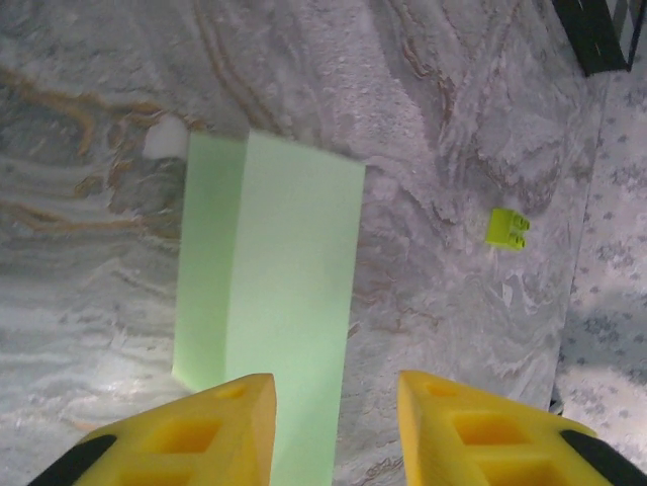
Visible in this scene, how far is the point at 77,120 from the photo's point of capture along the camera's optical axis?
131 millimetres

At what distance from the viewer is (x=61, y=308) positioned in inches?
5.36

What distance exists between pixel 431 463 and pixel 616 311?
66.6cm

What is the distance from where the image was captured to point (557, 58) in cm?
40.3

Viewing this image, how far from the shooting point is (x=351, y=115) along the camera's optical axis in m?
0.217

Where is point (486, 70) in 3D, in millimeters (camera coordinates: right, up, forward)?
(124, 135, 308)

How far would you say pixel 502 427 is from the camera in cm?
6.9

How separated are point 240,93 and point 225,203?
52 millimetres

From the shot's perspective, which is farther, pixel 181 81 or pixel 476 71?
pixel 476 71

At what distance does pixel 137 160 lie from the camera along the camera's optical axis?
14.6cm

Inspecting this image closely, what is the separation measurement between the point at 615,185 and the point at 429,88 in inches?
18.92

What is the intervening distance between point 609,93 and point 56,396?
2.396 ft

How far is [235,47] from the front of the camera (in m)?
0.164

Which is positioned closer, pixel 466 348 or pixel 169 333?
pixel 169 333

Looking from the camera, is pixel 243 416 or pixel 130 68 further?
pixel 130 68

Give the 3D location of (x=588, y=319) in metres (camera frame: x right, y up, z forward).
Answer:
(0.405, -0.118, 0.611)

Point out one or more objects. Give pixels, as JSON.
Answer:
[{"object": "band", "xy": [272, 294]}]

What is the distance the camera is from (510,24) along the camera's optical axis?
0.322 meters
